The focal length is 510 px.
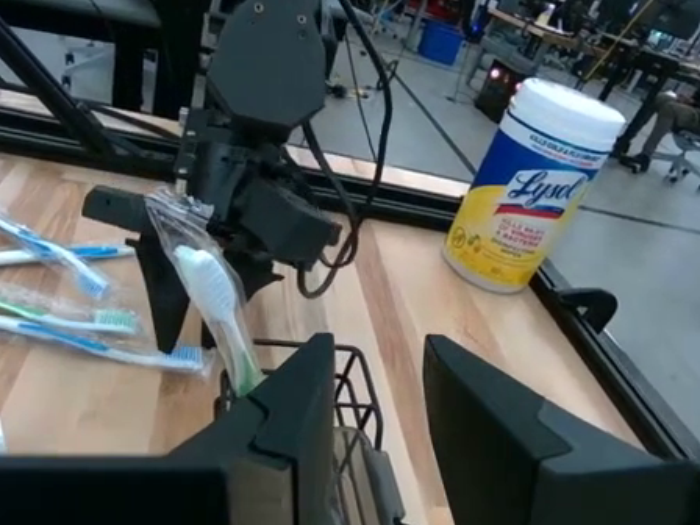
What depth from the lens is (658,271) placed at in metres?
3.234

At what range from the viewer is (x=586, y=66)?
482.9 cm

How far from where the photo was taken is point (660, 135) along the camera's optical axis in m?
4.828

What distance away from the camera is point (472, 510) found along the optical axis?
0.258 feet

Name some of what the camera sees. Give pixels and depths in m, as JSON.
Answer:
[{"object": "wrapped green-and-white toothbrush", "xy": [214, 303], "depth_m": 0.183}]

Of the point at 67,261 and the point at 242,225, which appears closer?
the point at 242,225

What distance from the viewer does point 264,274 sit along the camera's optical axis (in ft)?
1.240

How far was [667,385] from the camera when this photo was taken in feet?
7.250

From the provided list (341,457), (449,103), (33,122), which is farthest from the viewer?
(449,103)

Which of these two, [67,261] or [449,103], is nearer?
[67,261]

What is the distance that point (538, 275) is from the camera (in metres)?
0.608

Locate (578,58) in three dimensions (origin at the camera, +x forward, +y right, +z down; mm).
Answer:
(4812, 2137, -1907)

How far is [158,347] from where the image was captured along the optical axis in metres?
0.367

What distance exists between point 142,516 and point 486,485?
5.3 cm

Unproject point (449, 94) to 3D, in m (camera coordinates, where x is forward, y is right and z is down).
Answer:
(5.318, 1.025, -1.745)

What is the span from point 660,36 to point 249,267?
5.476 meters

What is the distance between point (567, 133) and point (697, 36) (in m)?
5.366

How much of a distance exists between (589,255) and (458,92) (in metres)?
2.853
